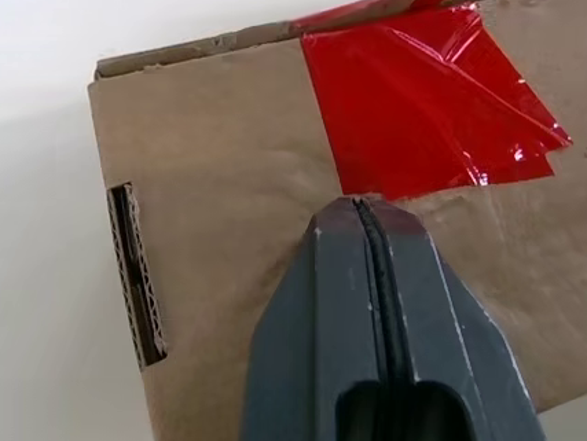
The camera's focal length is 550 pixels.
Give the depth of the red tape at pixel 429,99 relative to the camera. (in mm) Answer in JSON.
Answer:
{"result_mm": 118}
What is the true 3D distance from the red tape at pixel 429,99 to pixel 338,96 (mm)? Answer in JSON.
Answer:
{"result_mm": 20}
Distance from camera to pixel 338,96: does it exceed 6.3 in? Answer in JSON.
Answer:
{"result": false}
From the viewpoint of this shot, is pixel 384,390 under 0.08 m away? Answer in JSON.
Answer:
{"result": true}
